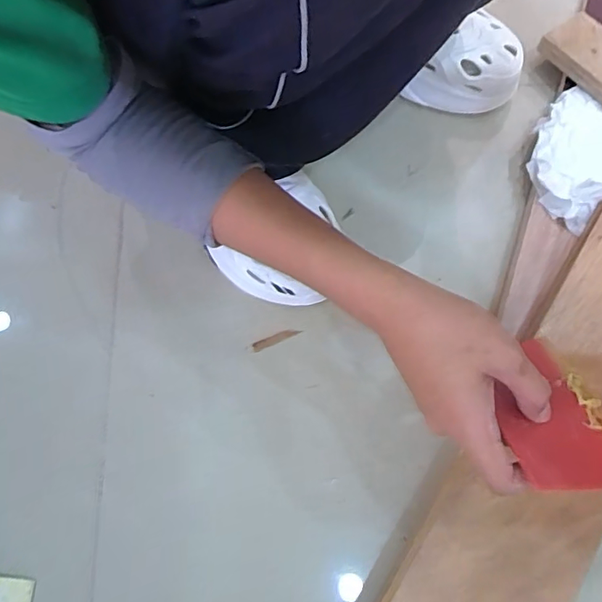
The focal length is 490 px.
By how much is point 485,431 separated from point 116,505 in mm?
310

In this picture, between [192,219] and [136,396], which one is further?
[136,396]

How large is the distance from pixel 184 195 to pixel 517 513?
340 millimetres

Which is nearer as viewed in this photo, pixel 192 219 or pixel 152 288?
pixel 192 219

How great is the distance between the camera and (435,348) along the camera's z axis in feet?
0.880

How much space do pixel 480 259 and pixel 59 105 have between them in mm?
379

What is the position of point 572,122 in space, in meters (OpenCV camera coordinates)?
(0.281, -0.185, 0.506)

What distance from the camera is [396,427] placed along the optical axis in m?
0.436

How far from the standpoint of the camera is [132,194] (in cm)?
31.4

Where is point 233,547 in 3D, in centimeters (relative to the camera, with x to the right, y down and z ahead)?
(-5.6, 20.3, 40.4)

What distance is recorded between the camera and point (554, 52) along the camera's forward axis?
1.706 feet

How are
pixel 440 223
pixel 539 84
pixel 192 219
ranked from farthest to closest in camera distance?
pixel 539 84, pixel 440 223, pixel 192 219

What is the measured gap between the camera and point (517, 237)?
0.480 metres

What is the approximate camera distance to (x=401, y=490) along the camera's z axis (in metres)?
0.420

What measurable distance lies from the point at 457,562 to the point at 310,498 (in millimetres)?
123

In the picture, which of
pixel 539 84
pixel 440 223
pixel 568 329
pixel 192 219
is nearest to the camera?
pixel 192 219

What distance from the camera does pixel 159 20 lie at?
0.898 feet

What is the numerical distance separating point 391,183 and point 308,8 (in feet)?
1.028

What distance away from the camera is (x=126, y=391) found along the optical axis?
43.6 cm

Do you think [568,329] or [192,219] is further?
[568,329]

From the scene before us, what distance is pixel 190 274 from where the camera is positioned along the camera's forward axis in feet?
1.543

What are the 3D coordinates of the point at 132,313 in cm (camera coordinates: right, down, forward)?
(-15.7, 1.1, 45.5)

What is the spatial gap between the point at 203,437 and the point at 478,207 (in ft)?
1.148
